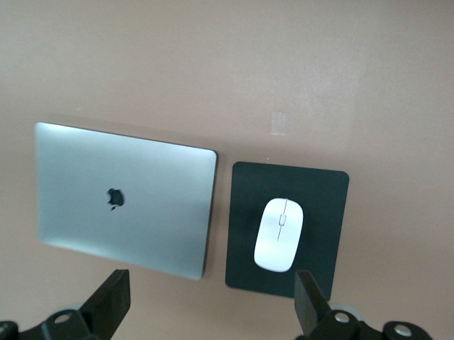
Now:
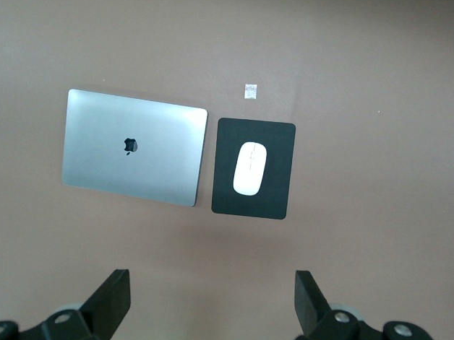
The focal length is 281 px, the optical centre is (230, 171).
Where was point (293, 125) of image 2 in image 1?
[345, 175]
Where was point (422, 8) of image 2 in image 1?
out of view
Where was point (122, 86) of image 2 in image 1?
[101, 117]
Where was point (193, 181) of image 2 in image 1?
[199, 249]
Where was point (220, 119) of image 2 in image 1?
[236, 163]
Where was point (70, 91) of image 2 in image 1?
[36, 125]
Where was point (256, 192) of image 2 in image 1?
[287, 268]
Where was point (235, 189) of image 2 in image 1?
[257, 262]
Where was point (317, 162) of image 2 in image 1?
[380, 228]
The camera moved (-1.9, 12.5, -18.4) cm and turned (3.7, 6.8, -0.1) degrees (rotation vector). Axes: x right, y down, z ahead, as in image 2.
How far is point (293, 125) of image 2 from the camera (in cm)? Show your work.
Match in image 1: (345, 175)
Lens distortion: small
Without the rotation = (345, 175) rotated by (-3.7, -6.8, 0.1) degrees = (308, 193)
Parallax in y = 193 − 125 = 68 px
Pixels from centre = 193 − 171 = 22 px
Depth = (focal length × move down − pixels from centre × move ahead) ÷ parallax = (281 × 12.5 − 22 × (-18.4)) ÷ 68 = (3512.5 − (-404.8)) ÷ 68 = 3917.3 ÷ 68 = 57.6 cm
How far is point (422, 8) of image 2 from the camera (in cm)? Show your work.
Match in image 1: out of view, so can't triangulate
Depth ≈ 53.7 cm
